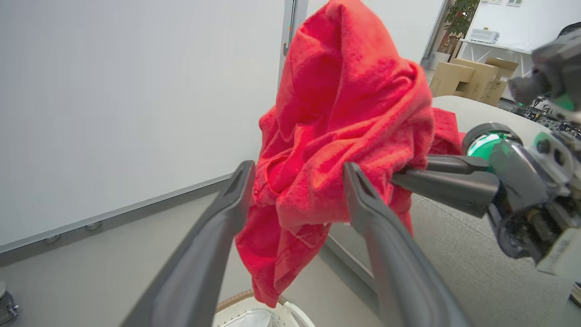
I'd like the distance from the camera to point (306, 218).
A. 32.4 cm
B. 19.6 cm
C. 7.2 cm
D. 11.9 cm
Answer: D
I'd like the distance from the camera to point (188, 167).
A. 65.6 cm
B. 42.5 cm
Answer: A
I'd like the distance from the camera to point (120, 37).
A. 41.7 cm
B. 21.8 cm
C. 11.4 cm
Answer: A
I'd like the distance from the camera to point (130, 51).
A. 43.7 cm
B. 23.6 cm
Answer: A
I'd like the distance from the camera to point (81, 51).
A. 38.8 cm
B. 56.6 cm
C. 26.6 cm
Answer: A
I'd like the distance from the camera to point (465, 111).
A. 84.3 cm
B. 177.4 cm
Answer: A
